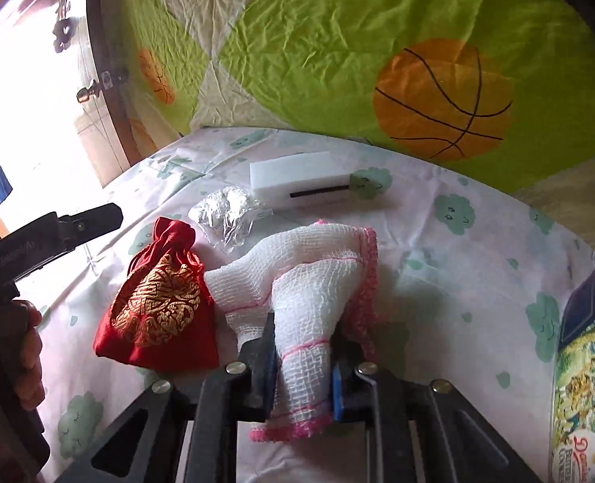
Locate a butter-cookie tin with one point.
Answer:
(581, 382)

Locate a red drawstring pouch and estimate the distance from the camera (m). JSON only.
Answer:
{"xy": [159, 306], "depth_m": 0.121}

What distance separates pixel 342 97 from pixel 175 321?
0.887 feet

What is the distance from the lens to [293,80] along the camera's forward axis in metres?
0.257

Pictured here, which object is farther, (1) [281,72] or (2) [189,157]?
(2) [189,157]

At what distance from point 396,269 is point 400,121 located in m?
0.173

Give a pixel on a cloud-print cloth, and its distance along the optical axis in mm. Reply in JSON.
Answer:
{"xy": [457, 254], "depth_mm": 163}

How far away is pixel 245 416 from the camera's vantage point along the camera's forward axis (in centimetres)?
6.3

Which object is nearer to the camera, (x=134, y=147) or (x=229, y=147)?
(x=229, y=147)

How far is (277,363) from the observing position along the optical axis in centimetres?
8.5

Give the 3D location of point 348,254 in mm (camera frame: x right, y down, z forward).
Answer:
(25, 7, 122)

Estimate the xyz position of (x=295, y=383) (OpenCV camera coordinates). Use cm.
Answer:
(-0.1, 5.0, 7.6)

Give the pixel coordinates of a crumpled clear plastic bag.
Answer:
(227,213)

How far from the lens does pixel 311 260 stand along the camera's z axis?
119 mm

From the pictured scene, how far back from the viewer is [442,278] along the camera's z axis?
0.149 m

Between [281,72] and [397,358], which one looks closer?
[397,358]

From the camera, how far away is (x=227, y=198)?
8.41 inches

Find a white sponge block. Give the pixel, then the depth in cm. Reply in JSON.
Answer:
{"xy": [300, 173], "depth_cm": 21.0}

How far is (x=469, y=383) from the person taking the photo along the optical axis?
9.6 cm

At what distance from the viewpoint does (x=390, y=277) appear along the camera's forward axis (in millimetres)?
155

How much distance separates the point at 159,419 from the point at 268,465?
69 millimetres

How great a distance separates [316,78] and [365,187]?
0.465 feet
